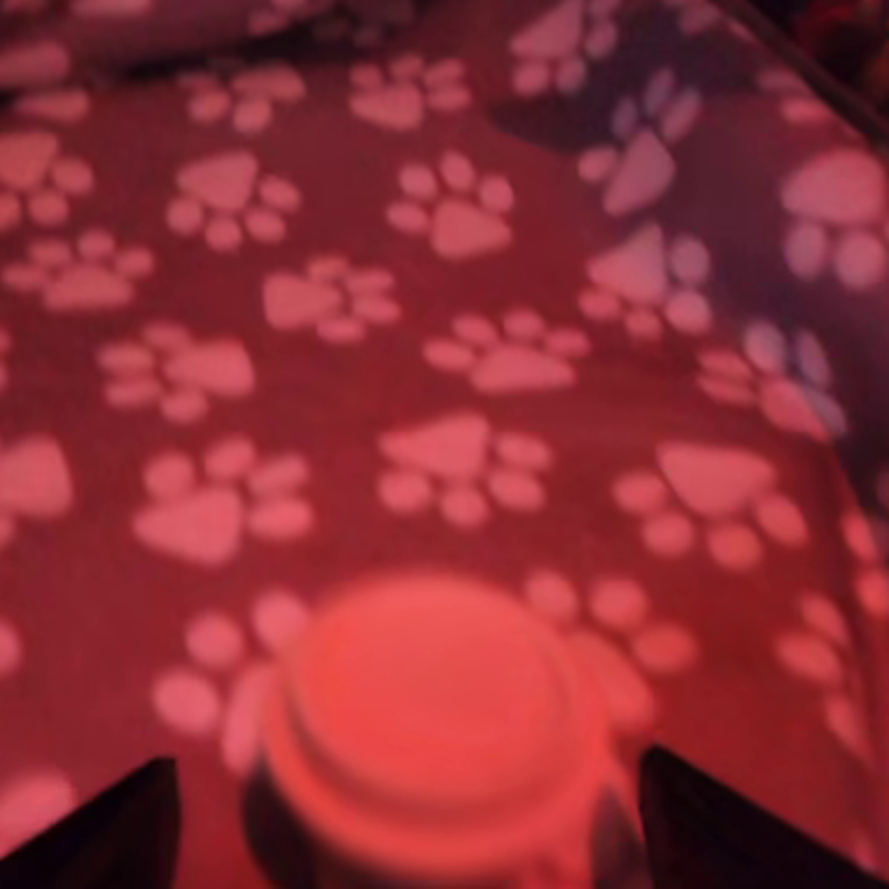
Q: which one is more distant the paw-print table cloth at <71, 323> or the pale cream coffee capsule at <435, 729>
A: The paw-print table cloth, by depth.
